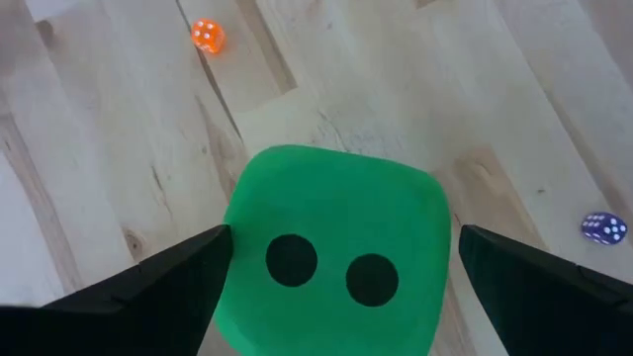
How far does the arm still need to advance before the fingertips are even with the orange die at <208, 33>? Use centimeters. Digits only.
10.6
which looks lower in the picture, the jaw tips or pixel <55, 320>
Pixel <55, 320>
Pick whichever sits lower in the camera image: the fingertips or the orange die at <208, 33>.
The fingertips
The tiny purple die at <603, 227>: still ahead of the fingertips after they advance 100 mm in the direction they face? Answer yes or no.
No
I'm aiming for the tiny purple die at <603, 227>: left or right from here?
right
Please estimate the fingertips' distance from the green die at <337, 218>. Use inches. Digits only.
0.3
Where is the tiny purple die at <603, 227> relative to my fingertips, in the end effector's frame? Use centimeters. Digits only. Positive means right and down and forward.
(14.4, 2.8, 5.7)
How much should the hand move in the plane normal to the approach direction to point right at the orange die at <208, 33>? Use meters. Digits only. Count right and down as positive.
(-0.075, -0.073)
